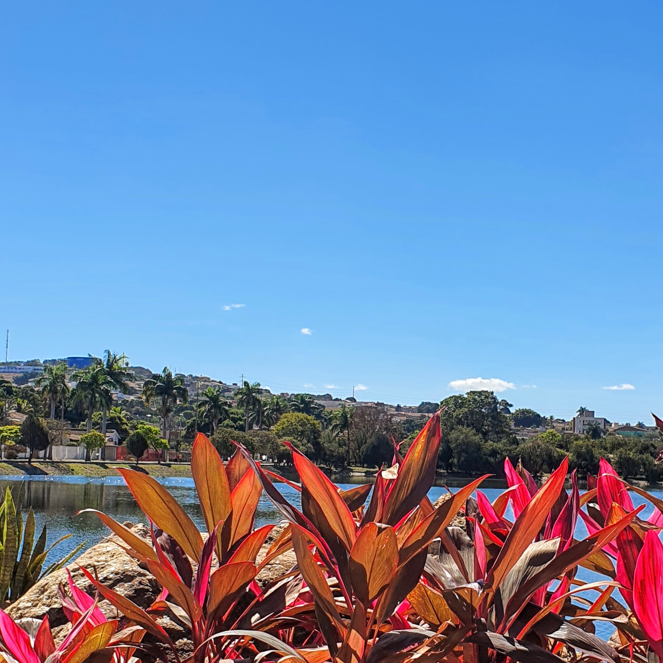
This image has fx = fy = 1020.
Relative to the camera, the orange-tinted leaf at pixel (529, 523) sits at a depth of 1.95 metres.
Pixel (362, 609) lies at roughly 1.82 metres from the camera.
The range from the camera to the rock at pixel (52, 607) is 2.99 metres.
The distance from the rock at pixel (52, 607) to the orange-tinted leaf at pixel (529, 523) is 1.69 metres.
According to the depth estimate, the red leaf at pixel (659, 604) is 1.81 metres from the camera.
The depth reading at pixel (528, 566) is 1.90 metres.
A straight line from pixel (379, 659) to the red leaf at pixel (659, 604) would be 0.51 metres long.
